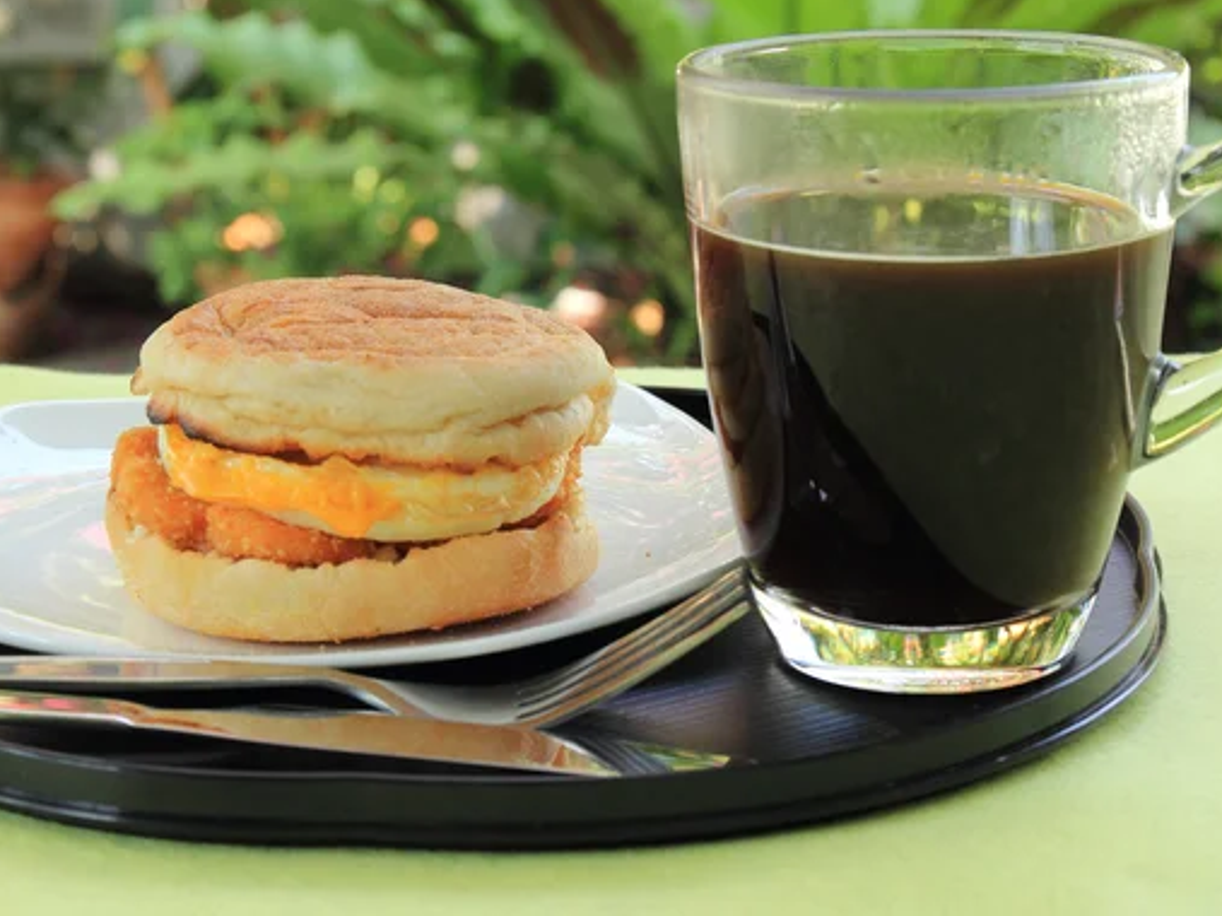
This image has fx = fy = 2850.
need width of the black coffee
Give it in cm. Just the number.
8.0

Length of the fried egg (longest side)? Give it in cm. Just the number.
7.1

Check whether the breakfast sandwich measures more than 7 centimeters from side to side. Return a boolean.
True

